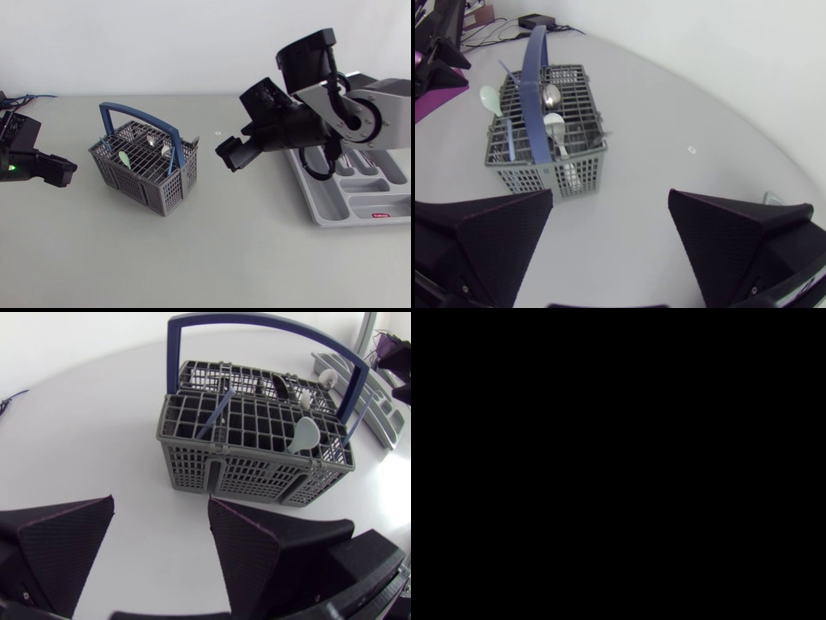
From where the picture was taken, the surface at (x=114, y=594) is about 0.191 meters away.
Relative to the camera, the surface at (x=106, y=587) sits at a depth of 0.194 meters.
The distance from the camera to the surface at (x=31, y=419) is 0.336 meters.
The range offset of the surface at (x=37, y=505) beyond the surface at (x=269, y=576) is 0.188 meters.
